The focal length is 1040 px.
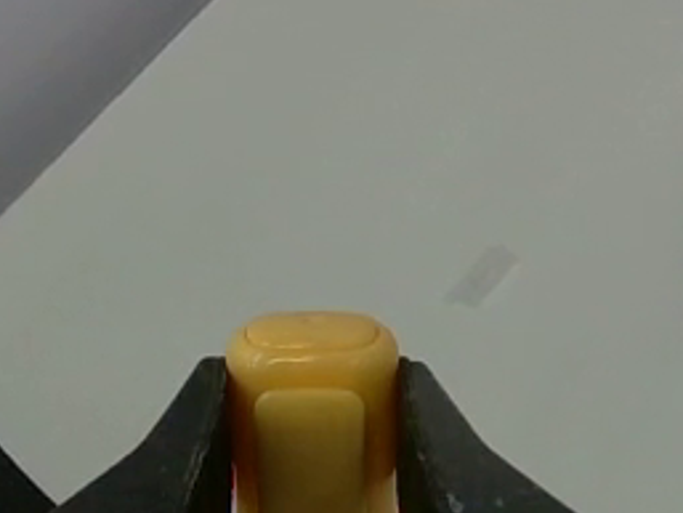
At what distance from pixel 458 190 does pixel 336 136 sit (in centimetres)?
10.0

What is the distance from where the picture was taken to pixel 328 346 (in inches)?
5.33

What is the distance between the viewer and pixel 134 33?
32.93 inches

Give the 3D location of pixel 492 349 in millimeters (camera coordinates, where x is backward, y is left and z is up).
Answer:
(-532, -77, -47)

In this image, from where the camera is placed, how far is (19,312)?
64.4 cm

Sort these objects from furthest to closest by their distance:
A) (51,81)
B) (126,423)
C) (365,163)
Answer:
1. (51,81)
2. (365,163)
3. (126,423)

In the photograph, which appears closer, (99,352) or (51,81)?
(99,352)

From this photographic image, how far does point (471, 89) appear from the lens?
0.665 meters

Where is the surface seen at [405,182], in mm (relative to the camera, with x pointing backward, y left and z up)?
(-626, -38, 45)

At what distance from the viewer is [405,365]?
140mm

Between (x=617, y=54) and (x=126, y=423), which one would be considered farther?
(x=617, y=54)

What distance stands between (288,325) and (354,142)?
52.7cm

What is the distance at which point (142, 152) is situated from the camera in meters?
0.712

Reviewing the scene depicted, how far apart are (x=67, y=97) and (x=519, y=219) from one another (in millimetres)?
394

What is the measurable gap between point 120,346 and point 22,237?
13.8 cm

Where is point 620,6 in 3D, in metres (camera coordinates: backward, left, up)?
(-0.679, -0.182, 0.164)

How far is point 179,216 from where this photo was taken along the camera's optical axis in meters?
0.661

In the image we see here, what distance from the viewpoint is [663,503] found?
455mm

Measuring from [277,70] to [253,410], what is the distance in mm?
618

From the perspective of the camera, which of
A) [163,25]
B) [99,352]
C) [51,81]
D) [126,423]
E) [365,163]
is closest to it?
[126,423]

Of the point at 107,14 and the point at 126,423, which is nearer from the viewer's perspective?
the point at 126,423

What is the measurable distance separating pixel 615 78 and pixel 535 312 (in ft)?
0.591

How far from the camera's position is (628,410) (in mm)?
489
